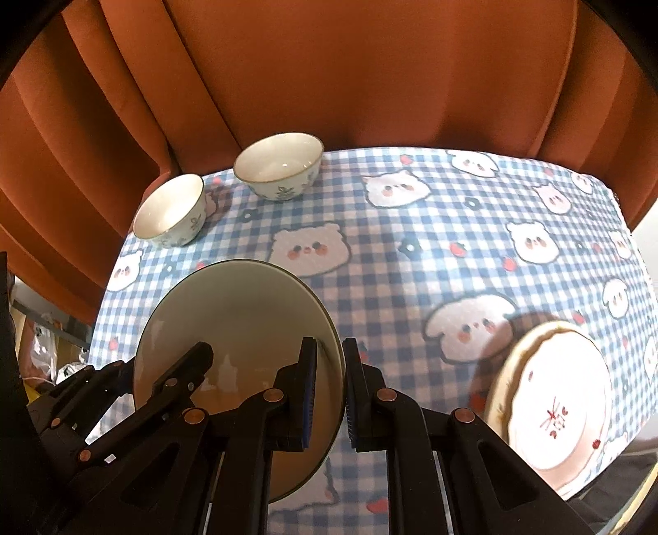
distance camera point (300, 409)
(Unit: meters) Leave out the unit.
0.073

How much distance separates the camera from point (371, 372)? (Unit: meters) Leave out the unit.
0.092

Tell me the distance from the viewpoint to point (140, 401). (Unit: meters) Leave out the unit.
0.103

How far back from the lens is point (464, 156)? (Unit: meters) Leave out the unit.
0.364

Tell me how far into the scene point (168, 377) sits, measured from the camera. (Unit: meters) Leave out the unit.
0.105

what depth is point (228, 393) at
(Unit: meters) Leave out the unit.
0.137

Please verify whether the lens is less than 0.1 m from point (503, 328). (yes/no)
no

